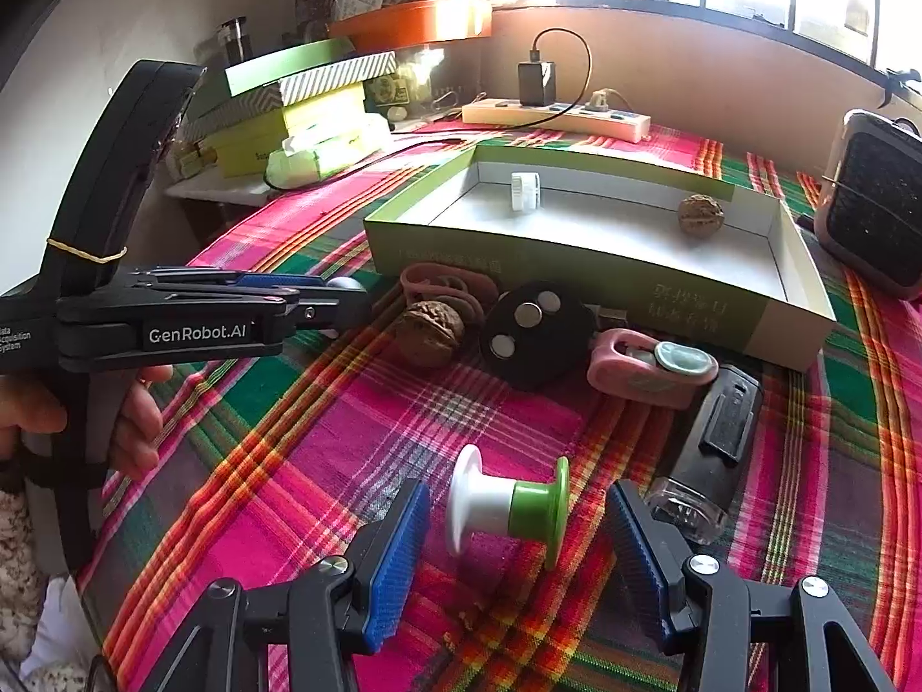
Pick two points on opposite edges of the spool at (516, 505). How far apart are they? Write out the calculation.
True size ≈ 3.1 cm
Endpoints: (447, 495), (568, 514)
Size in the image = √((568 - 447)² + (514 - 495)²) = 122 px
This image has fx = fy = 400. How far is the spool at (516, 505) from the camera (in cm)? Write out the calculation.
Distance = focal length × true size / size in the image = 400 × 3.1 / 122 = 10.2 cm
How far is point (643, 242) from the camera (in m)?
0.227
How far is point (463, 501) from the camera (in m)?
0.101
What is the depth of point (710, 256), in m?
0.219
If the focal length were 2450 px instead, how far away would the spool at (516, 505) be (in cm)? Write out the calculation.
Distance = focal length × true size / size in the image = 2450 × 3.1 / 122 = 62.3 cm
